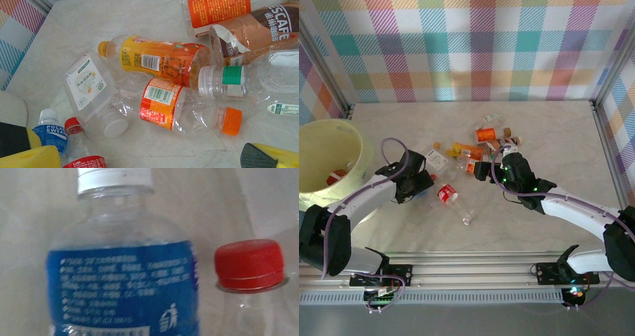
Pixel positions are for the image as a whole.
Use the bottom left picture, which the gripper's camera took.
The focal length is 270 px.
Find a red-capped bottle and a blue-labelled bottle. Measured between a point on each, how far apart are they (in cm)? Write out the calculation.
Red-capped bottle: at (249, 267), depth ≈ 11.8 cm
Blue-labelled bottle: at (122, 308), depth ≈ 8.7 cm
Gap across the image ≈ 5.8 cm
Depth gap = 11.8 − 8.7 = 3.1 cm
Straight-line distance = √(gap across the image² + depth gap²) = √(5.8² + 3.1²) = 6.6 cm
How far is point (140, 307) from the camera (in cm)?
8.7
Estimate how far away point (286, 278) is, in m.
0.122
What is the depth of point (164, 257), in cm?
9.0
